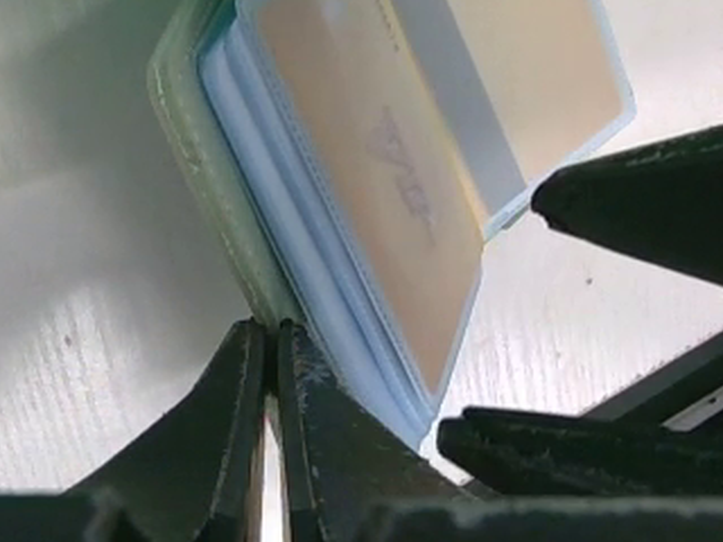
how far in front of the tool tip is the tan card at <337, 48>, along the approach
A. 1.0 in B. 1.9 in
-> B
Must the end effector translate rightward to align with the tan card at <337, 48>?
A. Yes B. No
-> A
